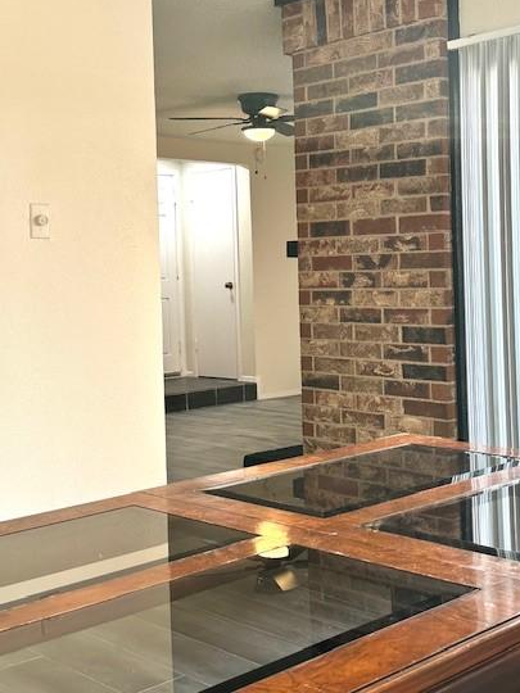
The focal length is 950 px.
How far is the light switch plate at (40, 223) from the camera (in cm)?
338.1
